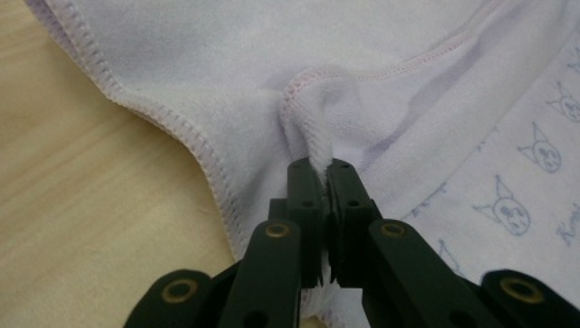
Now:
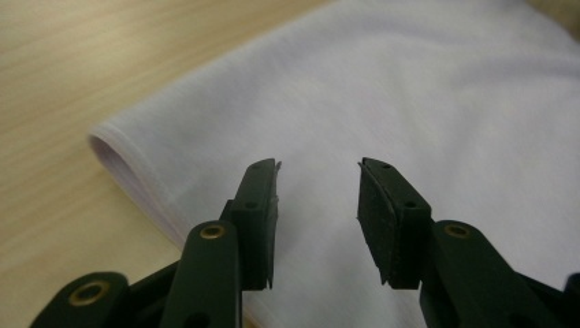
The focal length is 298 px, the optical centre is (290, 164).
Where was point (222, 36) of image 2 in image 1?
out of view
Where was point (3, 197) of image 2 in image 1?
out of view
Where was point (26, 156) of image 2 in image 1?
out of view
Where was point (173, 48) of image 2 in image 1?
out of view
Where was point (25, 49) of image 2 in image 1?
out of view
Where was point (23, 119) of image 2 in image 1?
out of view
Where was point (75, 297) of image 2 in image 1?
on the gripper
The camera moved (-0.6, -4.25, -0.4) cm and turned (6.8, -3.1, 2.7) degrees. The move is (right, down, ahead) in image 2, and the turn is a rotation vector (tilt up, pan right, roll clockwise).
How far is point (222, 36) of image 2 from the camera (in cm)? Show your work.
Match in image 1: out of view, so can't triangulate
Estimated depth ≈ 19.4 cm
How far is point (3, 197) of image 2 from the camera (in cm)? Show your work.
Match in image 1: out of view, so can't triangulate
Estimated depth ≈ 12.1 cm
